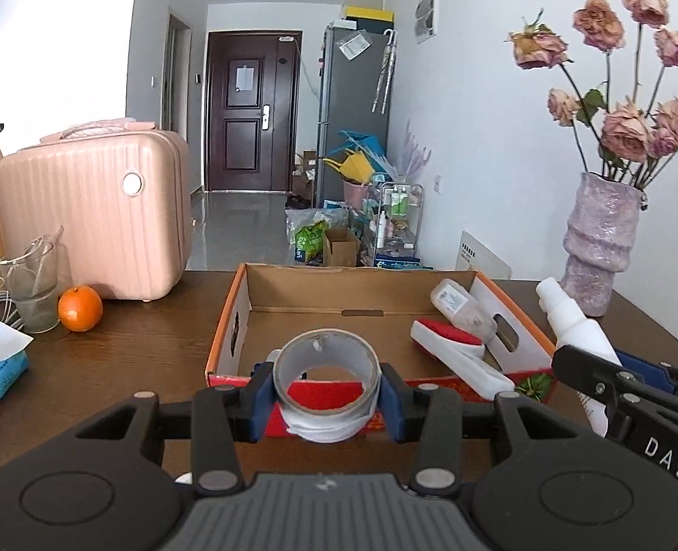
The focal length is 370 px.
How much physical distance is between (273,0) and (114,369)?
15.712 feet

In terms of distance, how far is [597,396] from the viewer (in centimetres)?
12.9

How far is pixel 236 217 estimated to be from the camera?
364.4cm

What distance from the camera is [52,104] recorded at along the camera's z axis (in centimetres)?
197.3

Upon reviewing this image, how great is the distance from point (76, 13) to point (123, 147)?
2.808m

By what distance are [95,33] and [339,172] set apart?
221.0cm

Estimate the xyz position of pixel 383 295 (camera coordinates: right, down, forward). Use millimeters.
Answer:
(61, 27, 505)

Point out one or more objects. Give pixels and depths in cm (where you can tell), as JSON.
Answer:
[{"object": "red cardboard box", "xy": [529, 332], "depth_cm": 37.5}, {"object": "glass", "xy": [35, 287]}, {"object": "clear bottle", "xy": [455, 300]}, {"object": "brown table", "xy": [141, 337], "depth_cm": 41.2}, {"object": "pink suitcase", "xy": [97, 218], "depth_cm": 40.9}, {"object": "red-and-white block", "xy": [455, 352], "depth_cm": 30.6}]

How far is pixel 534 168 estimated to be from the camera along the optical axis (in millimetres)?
1052

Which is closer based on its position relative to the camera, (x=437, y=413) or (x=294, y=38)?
(x=437, y=413)

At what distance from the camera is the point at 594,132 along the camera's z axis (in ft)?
1.395

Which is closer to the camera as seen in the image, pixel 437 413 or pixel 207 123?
pixel 437 413

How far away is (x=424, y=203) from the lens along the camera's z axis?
2050mm

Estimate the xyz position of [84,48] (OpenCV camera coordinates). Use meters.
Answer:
(-1.846, -1.674, 1.859)

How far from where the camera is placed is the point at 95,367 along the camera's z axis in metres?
0.345

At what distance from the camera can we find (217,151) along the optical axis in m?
4.405

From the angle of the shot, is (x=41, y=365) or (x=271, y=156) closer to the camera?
(x=41, y=365)

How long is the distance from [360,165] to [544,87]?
1.719 m
